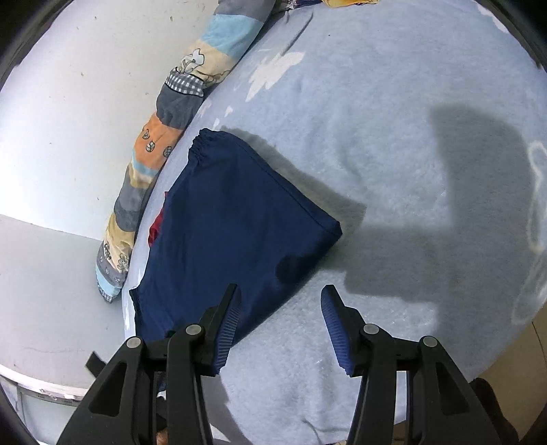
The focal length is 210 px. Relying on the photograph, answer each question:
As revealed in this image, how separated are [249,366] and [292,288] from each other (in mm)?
104

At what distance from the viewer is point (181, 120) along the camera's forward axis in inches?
19.71

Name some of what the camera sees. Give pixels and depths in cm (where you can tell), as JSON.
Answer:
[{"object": "red cloth", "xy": [156, 229]}, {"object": "white wall", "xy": [68, 119]}, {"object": "long patchwork bolster", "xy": [161, 137], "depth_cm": 51.2}, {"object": "bed cover", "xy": [393, 119], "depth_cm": 12.5}]

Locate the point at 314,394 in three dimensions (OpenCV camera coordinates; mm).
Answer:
(29, 131, 132)

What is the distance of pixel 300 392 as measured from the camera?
14.0cm

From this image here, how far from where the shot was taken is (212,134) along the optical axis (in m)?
0.29

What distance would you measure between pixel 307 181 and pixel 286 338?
0.13m

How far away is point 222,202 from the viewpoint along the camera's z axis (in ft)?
0.75

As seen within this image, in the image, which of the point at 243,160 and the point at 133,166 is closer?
the point at 243,160

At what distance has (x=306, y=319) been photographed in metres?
0.15

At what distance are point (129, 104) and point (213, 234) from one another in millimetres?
1078

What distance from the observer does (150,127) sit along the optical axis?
1.700ft

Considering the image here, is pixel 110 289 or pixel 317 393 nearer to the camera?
pixel 317 393

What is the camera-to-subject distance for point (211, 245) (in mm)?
227

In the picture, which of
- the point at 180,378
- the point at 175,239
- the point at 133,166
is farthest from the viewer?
the point at 133,166

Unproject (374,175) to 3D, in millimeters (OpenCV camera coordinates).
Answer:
(67, -40, 132)

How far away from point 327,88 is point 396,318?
21.4cm

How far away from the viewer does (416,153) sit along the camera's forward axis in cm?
11.2
